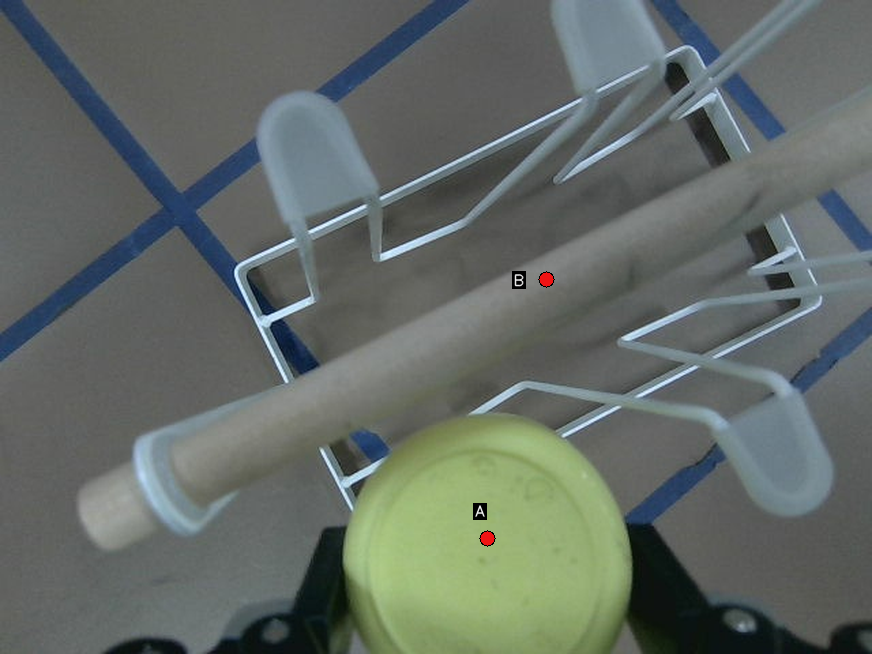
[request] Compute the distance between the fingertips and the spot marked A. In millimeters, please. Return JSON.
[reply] {"result_mm": 33}
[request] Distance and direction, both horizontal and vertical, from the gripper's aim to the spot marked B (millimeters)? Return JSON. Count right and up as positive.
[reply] {"right_mm": 7, "up_mm": 71}
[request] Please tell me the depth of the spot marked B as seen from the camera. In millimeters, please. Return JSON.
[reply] {"result_mm": 111}
